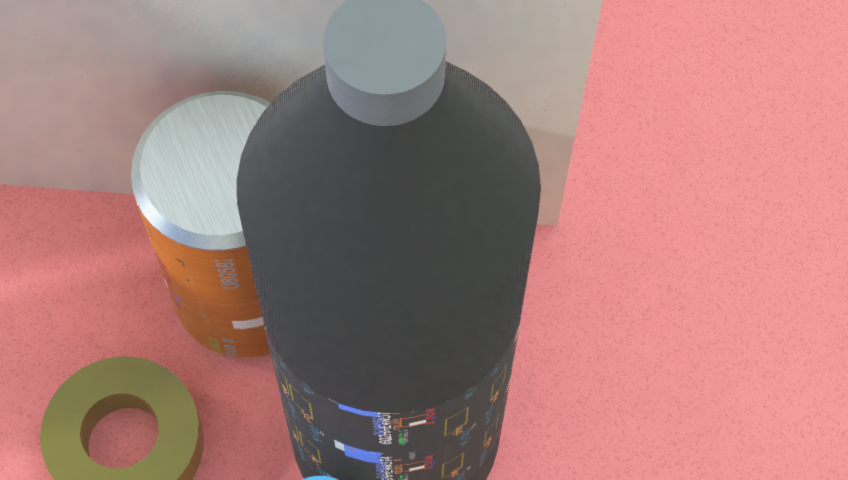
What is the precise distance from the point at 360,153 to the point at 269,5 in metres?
0.17

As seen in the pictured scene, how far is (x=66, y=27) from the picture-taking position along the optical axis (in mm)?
588

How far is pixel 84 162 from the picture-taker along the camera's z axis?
0.69 m

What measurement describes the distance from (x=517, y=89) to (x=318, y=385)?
15.7 centimetres

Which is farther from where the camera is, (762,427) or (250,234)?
(762,427)

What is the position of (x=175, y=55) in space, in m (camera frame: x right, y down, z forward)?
(-0.094, -0.070, 0.601)

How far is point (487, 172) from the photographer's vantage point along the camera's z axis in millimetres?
430

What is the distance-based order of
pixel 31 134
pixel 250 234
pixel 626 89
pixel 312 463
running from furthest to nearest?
pixel 626 89, pixel 31 134, pixel 312 463, pixel 250 234

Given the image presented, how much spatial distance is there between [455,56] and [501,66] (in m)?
0.02

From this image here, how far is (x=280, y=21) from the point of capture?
573mm

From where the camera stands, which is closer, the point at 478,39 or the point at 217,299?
the point at 478,39

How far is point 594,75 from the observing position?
0.74 meters

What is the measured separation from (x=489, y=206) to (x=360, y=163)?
0.04 meters

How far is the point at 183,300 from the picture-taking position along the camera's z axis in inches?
25.18

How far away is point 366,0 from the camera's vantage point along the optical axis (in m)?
0.39

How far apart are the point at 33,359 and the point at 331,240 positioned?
11.70 inches

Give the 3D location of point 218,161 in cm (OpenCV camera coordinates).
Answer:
(-7.6, -2.9, 58.6)

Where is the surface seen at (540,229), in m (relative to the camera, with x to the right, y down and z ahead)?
(0.052, -0.005, 0.710)

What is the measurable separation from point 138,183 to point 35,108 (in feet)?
0.30

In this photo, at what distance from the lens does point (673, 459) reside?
0.67m

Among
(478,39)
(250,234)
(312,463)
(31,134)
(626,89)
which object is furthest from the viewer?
(626,89)

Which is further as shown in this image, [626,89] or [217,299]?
[626,89]

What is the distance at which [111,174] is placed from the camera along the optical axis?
27.52 inches
